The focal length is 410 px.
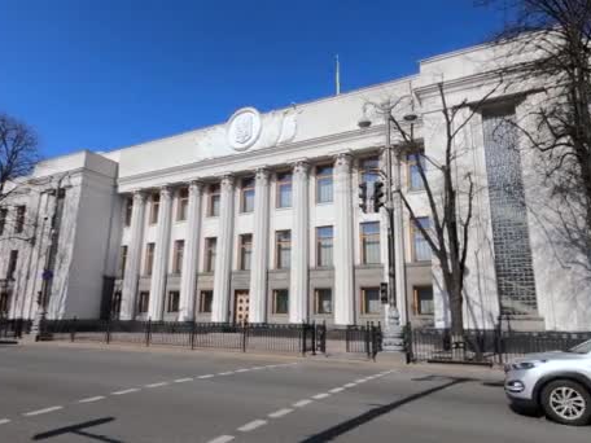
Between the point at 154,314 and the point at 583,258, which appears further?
the point at 154,314

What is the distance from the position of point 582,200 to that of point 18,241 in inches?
1637

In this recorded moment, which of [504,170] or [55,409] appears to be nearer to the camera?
[55,409]

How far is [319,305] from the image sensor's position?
84.6 feet

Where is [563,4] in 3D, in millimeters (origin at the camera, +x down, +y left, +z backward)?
(-7495, -9236, -14127)

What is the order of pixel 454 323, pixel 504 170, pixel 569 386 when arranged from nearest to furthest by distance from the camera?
1. pixel 569 386
2. pixel 454 323
3. pixel 504 170

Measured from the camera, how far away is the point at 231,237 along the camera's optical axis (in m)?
29.8

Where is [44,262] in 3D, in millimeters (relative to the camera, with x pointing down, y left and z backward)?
(3324, 20451, -33500)

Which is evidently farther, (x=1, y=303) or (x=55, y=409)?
(x=1, y=303)

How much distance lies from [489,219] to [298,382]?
45.6ft

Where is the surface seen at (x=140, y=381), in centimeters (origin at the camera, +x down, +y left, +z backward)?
(388, 375, -995)

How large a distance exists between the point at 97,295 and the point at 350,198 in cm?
2239

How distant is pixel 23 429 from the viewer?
5.75m

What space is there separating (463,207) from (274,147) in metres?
13.8

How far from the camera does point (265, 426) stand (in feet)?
19.6

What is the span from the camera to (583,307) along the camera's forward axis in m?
16.8

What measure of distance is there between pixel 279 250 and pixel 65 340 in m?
14.3

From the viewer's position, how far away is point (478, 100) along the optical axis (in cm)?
2064

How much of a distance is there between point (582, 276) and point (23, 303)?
38.0 metres

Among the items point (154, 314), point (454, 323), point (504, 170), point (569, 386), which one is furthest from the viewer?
point (154, 314)

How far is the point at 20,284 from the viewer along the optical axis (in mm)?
34352

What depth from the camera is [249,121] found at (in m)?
30.6

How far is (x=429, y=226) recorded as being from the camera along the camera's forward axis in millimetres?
22915
